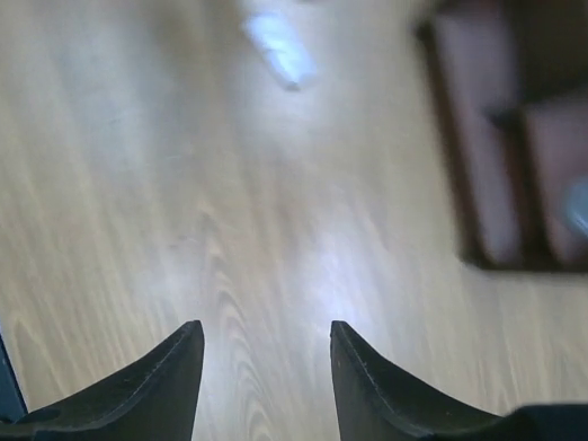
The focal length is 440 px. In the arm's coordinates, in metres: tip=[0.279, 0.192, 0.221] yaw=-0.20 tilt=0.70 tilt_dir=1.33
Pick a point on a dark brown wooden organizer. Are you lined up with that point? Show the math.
Dark brown wooden organizer: pixel (552, 87)
Going straight down, the gripper lands at: (265, 254)
Offset right in the image ≈ 0.154 m
Offset up in the image ≈ 0.102 m
Image right, in the arm's axes = (cos(yaw), sin(yaw)) = (cos(-0.20), sin(-0.20)) = (0.980, -0.199)
Image up, in the arm's axes = (-sin(yaw), cos(yaw)) = (0.199, 0.980)
Move = offset right * image right + offset up * image up = 0.154 * (0.980, -0.199) + 0.102 * (0.199, 0.980) = (0.171, 0.069) m
Goal = tip + move = (0.279, 0.192) + (0.171, 0.069) = (0.450, 0.261) m
Distance to move = sqrt(0.171^2 + 0.069^2) = 0.184 m
Lined up (within 0.02 m)? 0.184 >= 0.02, so no
